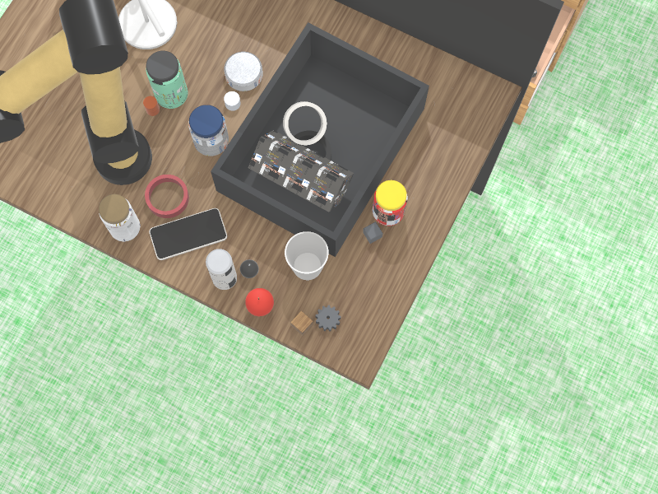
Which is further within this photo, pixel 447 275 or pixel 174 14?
pixel 447 275

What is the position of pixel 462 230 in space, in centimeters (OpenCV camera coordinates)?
(38.6, -4.6, 302.4)

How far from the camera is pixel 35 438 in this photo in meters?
2.848

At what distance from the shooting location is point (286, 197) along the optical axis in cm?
228.6

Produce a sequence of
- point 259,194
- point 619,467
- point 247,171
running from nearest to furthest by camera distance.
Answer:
1. point 259,194
2. point 247,171
3. point 619,467

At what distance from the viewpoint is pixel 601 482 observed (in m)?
2.821

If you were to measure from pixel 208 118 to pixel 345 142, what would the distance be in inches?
12.25

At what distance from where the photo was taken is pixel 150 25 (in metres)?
2.392

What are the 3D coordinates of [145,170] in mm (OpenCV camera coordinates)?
(-401, -166, 2284)

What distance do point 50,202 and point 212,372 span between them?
813mm

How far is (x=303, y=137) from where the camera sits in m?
2.307

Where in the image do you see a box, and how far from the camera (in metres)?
(300, 170), 2.196 metres

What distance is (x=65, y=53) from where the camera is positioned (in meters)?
1.790

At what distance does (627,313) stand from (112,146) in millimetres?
1578

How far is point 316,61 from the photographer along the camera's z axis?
93.71 inches

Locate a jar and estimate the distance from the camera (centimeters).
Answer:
(119, 217), 213.6 centimeters

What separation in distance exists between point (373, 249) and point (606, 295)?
1003 millimetres

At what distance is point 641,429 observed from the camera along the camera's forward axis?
2.862 metres
